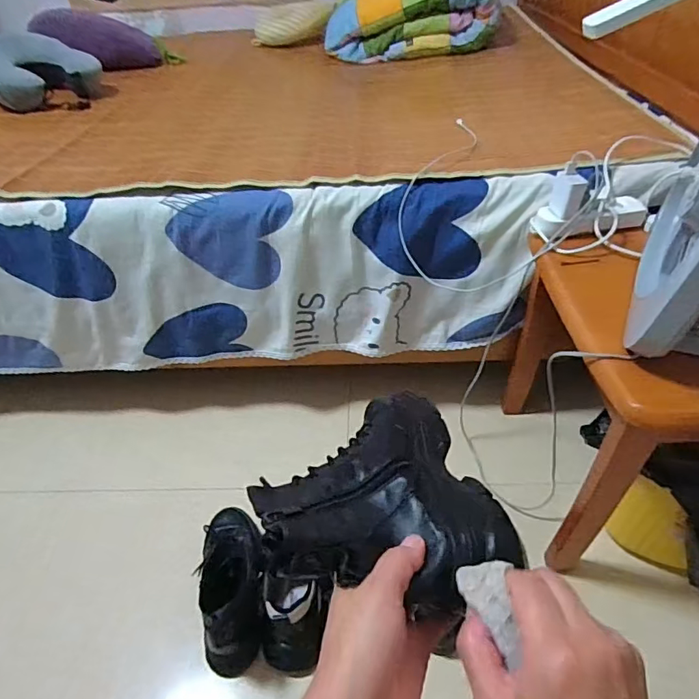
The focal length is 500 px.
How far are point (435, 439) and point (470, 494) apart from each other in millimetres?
83

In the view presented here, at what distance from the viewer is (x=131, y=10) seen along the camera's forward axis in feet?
6.317

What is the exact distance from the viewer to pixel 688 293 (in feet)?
1.545

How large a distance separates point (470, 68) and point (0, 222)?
4.141ft

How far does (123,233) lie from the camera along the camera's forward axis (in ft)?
2.838

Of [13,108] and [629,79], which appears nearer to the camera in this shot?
[629,79]

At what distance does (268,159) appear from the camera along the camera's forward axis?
941 millimetres

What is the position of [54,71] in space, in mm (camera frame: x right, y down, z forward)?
(-764, -720, 1300)

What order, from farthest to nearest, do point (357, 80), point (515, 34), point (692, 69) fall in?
point (515, 34), point (357, 80), point (692, 69)

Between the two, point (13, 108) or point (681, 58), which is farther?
point (13, 108)

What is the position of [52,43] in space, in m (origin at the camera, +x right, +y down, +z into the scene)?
(-0.771, -0.797, 1.308)

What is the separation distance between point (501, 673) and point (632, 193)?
2.667ft

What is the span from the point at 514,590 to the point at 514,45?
5.580 feet

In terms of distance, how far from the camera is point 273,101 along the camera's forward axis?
133.4cm

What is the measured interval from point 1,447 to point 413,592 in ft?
3.675

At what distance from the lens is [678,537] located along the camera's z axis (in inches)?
28.88

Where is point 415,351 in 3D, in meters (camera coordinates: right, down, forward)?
(0.130, 0.004, 0.970)

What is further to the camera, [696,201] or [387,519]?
[696,201]

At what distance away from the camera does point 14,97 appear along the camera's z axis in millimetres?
1229

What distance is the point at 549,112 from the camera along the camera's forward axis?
3.536 feet

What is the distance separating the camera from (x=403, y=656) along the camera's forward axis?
28.1 centimetres

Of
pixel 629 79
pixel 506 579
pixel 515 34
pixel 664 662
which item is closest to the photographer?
pixel 506 579

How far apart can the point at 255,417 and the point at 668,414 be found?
880mm
